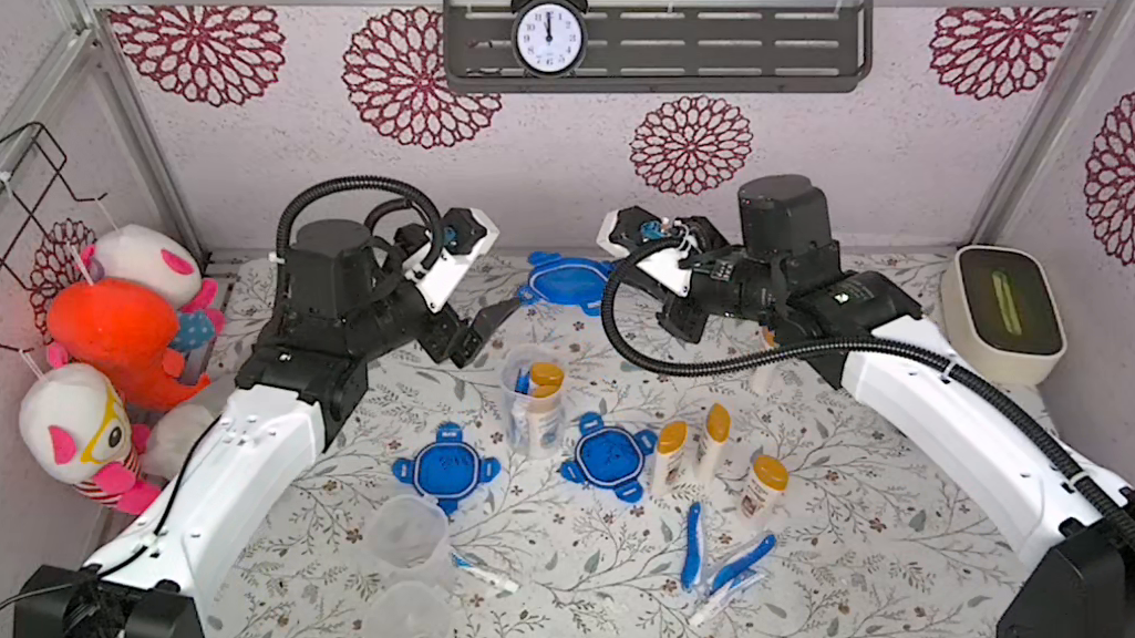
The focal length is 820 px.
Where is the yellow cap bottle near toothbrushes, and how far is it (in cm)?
(720, 418), 92.3 cm
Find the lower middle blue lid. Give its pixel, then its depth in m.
(612, 458), 1.020 m
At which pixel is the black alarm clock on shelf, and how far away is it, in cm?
(550, 10), 90.8 cm
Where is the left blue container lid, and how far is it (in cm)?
(450, 470), 101.2 cm
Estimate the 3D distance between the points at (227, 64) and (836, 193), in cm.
86.0
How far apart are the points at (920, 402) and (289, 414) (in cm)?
42.6
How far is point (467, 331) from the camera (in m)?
0.743
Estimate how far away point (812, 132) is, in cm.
113.5
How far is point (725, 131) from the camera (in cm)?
113.6
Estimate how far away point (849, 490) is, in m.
0.993
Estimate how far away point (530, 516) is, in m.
0.974
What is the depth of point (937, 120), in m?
1.119
